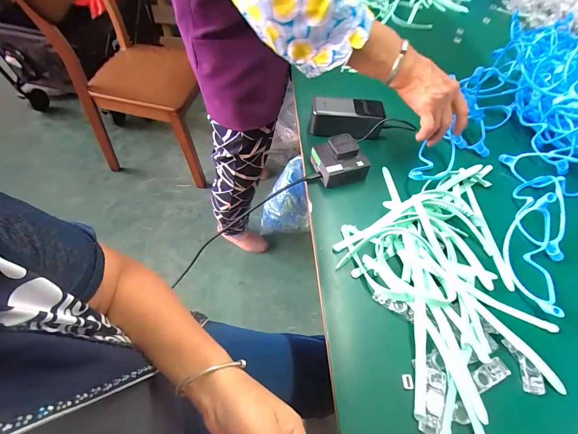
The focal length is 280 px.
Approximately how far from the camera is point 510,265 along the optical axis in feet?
1.342

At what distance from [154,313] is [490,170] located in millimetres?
577

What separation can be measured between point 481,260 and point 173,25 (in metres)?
2.252

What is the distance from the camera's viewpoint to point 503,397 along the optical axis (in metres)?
0.317

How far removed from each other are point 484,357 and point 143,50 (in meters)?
1.587

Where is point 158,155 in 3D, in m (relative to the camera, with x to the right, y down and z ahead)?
(-0.676, -0.320, 1.461)

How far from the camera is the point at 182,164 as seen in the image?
1.396 metres

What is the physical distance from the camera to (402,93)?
17.47 inches

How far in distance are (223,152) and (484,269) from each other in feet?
2.066

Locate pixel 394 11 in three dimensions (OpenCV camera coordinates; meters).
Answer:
(0.322, -0.628, 0.860)

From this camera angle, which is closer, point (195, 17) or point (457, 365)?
point (457, 365)

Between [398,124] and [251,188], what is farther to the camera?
[251,188]

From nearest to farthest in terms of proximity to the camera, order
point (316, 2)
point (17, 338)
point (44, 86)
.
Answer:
point (17, 338) < point (316, 2) < point (44, 86)

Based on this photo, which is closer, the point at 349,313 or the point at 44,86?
the point at 349,313

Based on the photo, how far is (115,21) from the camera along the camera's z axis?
44.10 inches

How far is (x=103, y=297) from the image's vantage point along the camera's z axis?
305 mm

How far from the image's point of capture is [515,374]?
329 millimetres

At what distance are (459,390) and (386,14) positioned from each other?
95.1 centimetres

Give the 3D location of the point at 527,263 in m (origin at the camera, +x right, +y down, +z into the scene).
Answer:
(0.347, 0.068, 0.411)

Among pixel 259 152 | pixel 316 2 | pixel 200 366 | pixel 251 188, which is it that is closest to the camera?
pixel 200 366

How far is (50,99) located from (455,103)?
2.080 metres

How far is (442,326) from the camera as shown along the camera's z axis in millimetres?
338

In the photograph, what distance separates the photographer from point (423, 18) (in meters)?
0.881
